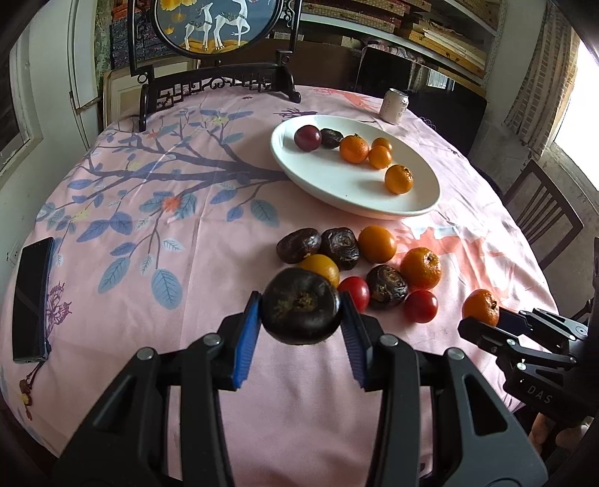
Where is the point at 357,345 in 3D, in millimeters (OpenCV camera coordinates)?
(21, 40, 76)

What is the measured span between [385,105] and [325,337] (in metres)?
0.589

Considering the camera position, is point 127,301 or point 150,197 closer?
point 127,301

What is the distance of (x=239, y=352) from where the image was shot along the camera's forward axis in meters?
0.071

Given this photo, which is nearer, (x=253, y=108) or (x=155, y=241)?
(x=155, y=241)

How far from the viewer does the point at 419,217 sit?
283 millimetres

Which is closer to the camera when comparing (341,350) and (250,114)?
(341,350)

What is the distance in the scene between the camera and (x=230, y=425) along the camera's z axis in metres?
0.113

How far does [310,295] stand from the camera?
11.0 centimetres

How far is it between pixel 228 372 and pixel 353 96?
0.793m

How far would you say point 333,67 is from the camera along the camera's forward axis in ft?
3.181

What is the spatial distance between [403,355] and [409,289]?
15.7 cm

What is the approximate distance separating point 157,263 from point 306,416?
0.593 feet

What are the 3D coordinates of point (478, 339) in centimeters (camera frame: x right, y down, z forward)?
(13.3, 7.6, 12.0)

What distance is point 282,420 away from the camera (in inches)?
4.78

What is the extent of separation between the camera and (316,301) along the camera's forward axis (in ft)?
0.353

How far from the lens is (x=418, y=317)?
173 mm

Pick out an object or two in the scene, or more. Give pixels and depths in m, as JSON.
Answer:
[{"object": "white plate", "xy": [318, 187], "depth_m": 0.228}, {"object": "table", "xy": [187, 307], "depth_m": 0.167}]
